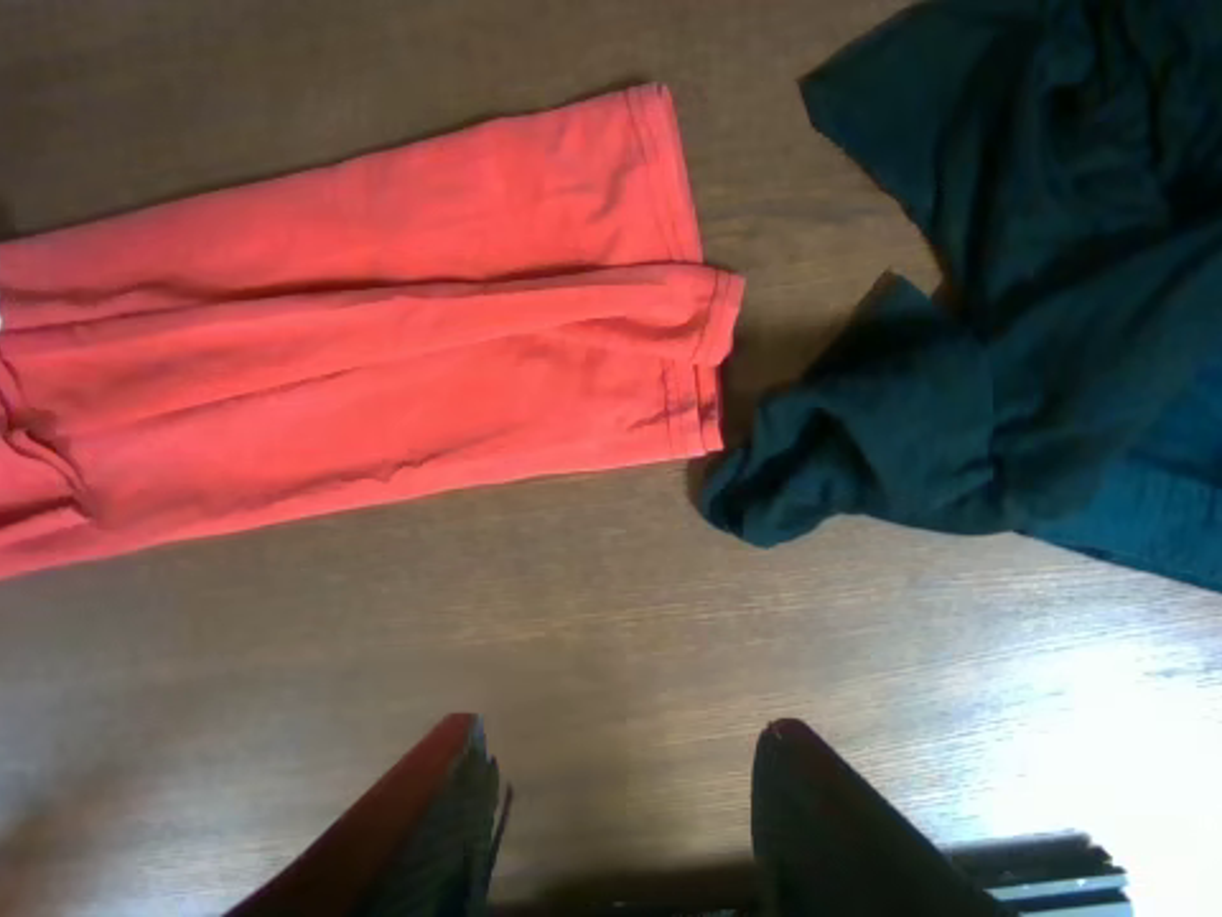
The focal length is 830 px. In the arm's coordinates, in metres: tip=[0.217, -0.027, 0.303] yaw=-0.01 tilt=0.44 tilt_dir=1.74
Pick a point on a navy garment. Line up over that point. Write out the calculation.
Navy garment: at (1149, 398)
Where the gripper would land: (674, 533)
Gap right in the image ≈ 0.193 m
Gap up in the image ≈ 0.062 m
Image right, in the arm's axes = (cos(yaw), sin(yaw)) = (cos(-0.01), sin(-0.01)) = (1.000, -0.010)
Image up, in the arm's axes = (-sin(yaw), cos(yaw)) = (0.010, 1.000)
Move = gap right · image right + gap up · image up = 0.193 · (1.000, -0.010) + 0.062 · (0.010, 1.000) = (0.194, 0.060) m
New position = tip + move = (0.217, -0.027) + (0.194, 0.060) = (0.411, 0.033) m
Distance to move = √(0.194² + 0.060²) = 0.203 m
Lined up before the move (within 0.02 m)? 0.203 ≥ 0.02, so no
